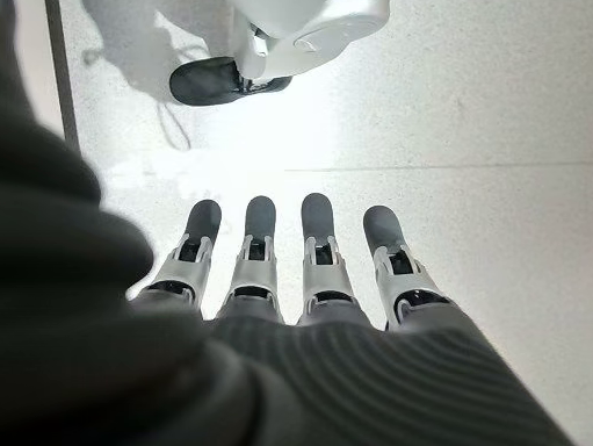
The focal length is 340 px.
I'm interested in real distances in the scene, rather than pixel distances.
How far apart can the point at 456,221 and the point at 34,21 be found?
2.297 ft

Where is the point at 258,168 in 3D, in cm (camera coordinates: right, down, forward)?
(-6.3, -8.8, 55.3)

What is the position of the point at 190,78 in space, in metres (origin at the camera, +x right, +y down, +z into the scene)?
(-0.152, -0.209, 0.476)

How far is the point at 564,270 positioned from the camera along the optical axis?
74.8cm

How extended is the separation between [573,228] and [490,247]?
0.529ft

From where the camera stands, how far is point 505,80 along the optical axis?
609 millimetres

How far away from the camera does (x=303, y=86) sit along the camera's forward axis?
0.53 metres

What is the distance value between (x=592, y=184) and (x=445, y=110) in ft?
1.05

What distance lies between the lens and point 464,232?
68.8 cm

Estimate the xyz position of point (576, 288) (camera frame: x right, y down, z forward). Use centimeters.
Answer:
(55.8, 13.1, 76.8)

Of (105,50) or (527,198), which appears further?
(527,198)

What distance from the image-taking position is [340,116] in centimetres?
56.4

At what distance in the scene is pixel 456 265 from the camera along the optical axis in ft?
2.33

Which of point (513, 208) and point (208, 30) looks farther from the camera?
point (513, 208)

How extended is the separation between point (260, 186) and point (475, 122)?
0.38 meters

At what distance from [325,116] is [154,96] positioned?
0.27m

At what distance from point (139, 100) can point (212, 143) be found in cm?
12.3

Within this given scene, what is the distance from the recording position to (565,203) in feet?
2.29

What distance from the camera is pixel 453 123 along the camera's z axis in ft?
2.03

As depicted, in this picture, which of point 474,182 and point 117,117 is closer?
point 117,117

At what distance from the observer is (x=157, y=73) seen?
472 mm
